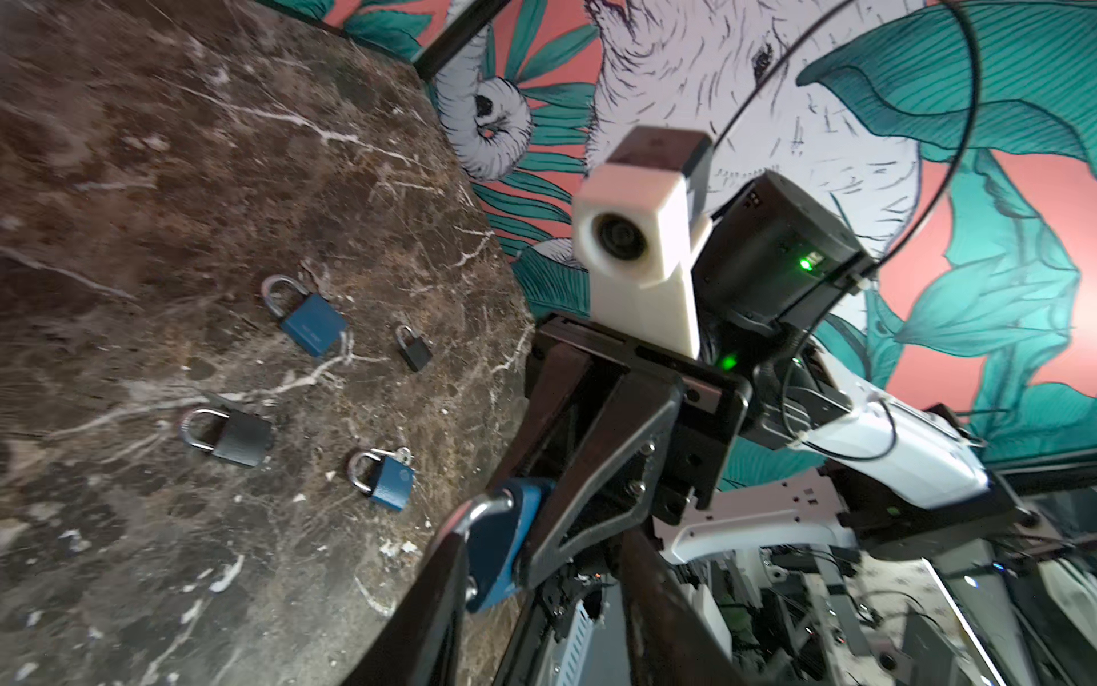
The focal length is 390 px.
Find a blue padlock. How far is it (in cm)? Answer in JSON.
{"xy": [314, 324], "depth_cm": 33.9}
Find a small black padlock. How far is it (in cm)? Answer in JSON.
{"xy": [241, 444], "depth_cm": 26.9}
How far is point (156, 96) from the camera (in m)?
0.309
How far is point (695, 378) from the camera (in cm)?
16.4
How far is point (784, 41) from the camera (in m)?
0.545
